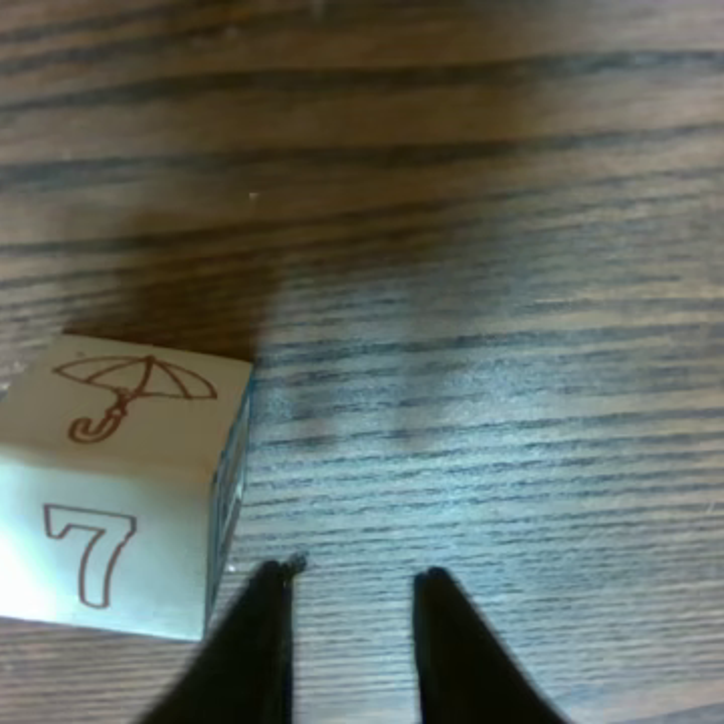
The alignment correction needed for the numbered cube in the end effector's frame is 3 centimeters to the left and 3 centimeters up.
